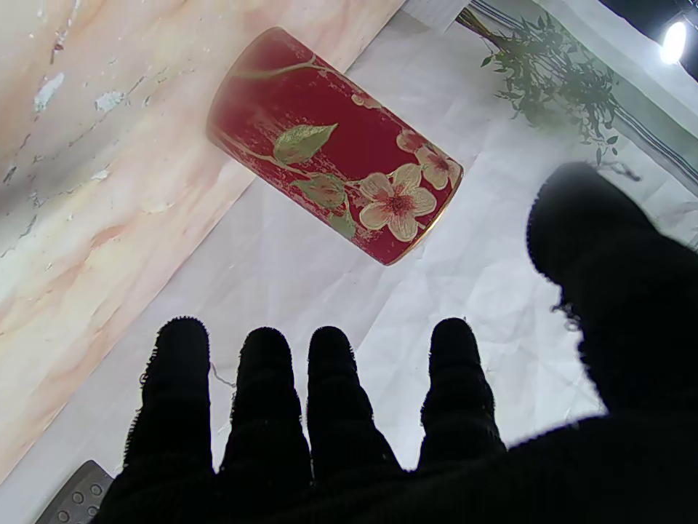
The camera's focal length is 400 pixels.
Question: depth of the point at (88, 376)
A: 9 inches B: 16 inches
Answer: B: 16 inches

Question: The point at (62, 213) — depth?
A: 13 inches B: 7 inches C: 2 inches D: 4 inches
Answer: B: 7 inches

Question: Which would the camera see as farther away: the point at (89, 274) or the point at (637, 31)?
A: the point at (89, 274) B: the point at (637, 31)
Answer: B: the point at (637, 31)

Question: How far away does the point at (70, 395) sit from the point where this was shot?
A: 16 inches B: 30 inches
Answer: A: 16 inches

